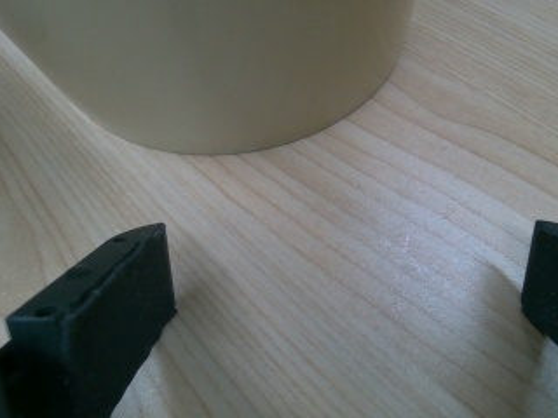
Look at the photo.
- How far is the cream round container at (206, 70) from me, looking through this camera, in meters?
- ~0.088 m
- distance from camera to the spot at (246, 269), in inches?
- ~4.0 in
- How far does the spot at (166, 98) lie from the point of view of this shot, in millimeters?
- ~97 mm
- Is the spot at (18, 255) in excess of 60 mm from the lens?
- yes
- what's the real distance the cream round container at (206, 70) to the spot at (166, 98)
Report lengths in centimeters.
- ~1.5 cm
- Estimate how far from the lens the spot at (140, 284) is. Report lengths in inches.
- ~2.8 in
